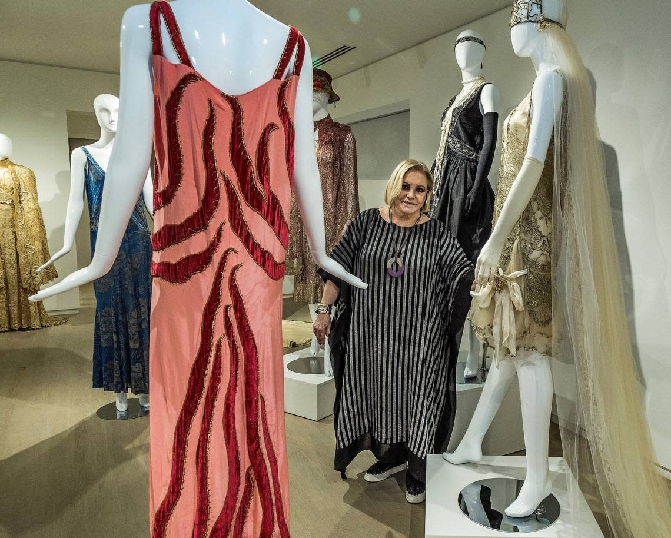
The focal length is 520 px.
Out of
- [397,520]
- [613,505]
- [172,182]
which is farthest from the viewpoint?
[397,520]

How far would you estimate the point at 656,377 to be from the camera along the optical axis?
251 cm

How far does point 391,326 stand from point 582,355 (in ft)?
2.55

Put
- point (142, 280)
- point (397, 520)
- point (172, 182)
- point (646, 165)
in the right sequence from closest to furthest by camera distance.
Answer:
point (172, 182) < point (397, 520) < point (646, 165) < point (142, 280)

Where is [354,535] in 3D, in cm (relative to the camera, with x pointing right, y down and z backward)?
(8, 105, -205)

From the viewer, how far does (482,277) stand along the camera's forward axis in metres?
1.80

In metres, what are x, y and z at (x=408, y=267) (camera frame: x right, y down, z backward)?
(0.30, -0.01, -2.18)

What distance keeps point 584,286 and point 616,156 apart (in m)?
1.36

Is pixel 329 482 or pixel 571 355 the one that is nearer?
pixel 571 355

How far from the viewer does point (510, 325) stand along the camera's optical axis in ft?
6.16

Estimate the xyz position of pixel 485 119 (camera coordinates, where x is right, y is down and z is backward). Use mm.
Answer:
(722, -716, -2494)

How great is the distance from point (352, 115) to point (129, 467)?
4.54 m

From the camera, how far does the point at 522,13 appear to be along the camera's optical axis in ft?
5.81

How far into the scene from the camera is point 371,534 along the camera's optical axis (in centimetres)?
206

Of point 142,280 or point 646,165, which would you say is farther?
point 142,280

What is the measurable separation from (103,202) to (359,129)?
17.3 feet

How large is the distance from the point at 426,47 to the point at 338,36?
0.80 meters

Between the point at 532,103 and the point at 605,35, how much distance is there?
4.65 feet

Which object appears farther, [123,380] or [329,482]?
[123,380]

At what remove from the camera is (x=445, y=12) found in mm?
3957

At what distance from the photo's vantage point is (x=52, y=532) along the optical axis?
2.07m

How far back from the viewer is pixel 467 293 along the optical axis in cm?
212

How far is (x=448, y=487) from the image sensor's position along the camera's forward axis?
2.10 meters
